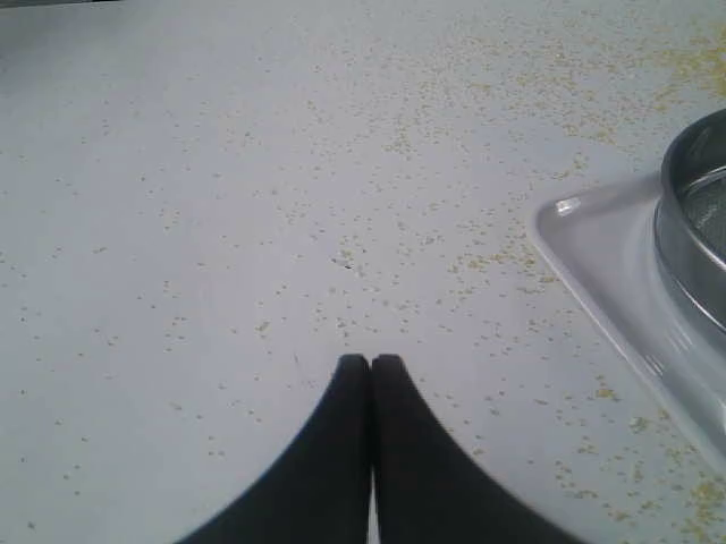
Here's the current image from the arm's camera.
In terms of depth, which comes first from the camera: point x=309, y=212 or point x=144, y=466?
1: point x=309, y=212
2: point x=144, y=466

2

Looking at this photo, would you say point x=674, y=430 is nearer to the camera than point x=610, y=101?
1: No
2: Yes

2

Distance of point x=149, y=523 from the lens?
1: 23.2 cm
2: 10.6 cm

1

what depth is point x=301, y=449 at
1: 14.7 cm
2: 8.0 cm
3: 4.4 cm

2

What's the camera's distance to point x=448, y=111?
1: 26.1 cm
2: 44.4 cm

2

How far is point x=144, y=466 to point x=149, y=523?
1: 10.2 cm
2: 2.6 cm
3: 1.3 cm
4: 5.1 cm

2

